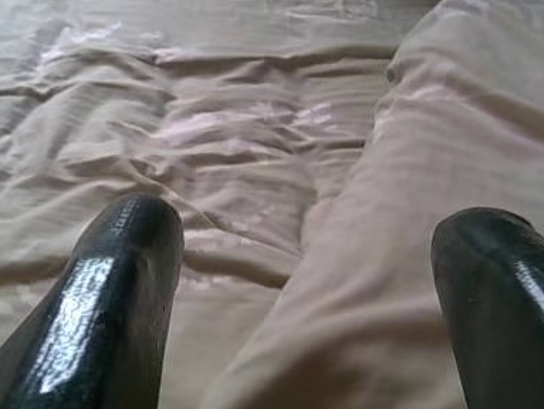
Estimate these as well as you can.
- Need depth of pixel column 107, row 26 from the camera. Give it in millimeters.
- 726 millimeters
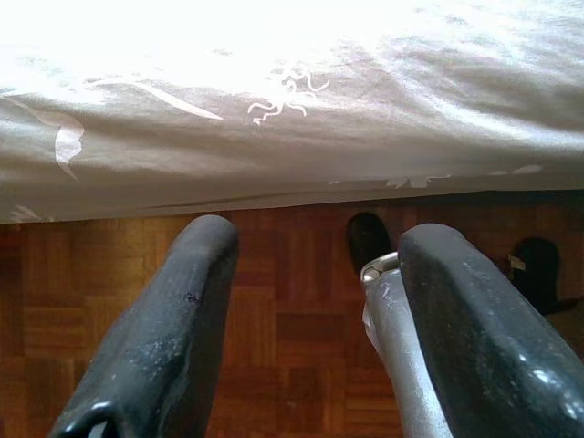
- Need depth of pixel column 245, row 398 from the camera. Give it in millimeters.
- 758 millimeters
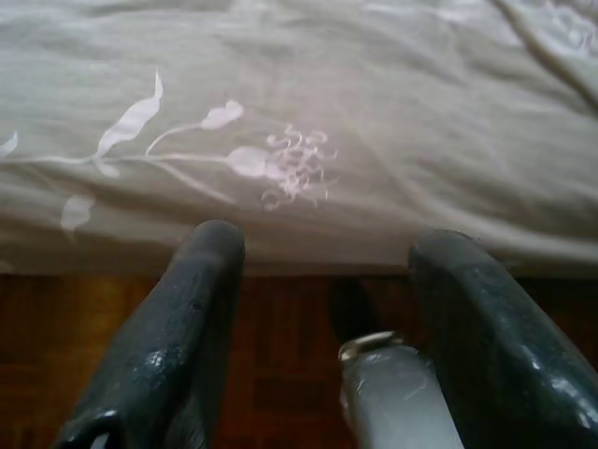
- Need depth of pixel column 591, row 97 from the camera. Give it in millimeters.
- 257 millimeters
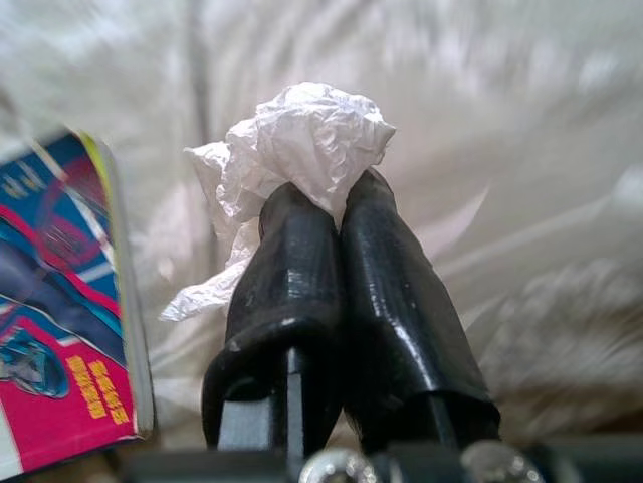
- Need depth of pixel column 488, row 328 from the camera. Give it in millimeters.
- 176 millimeters
